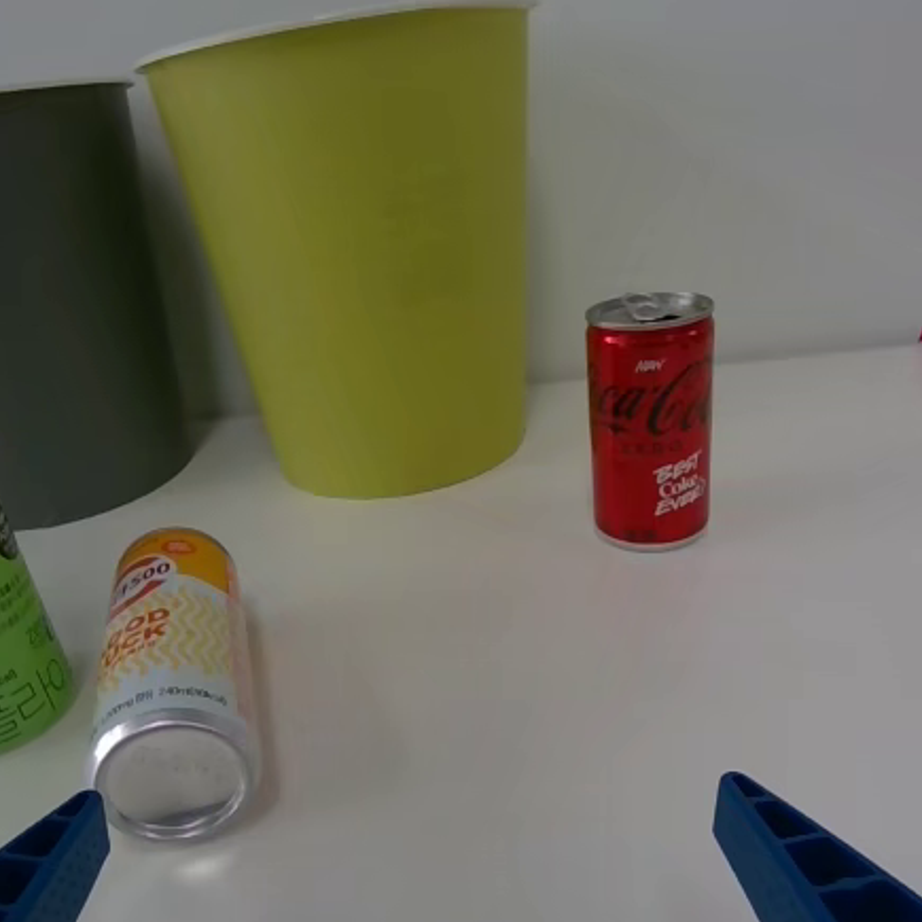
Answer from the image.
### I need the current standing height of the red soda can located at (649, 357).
Approximately 10.5 cm.

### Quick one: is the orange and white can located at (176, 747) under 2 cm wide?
Nope.

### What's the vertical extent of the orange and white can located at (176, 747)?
Approximately 5.3 cm.

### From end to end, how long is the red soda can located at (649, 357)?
Approximately 11.0 cm.

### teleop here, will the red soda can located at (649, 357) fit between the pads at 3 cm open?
Nope.

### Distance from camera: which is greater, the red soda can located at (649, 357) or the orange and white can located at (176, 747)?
The red soda can.

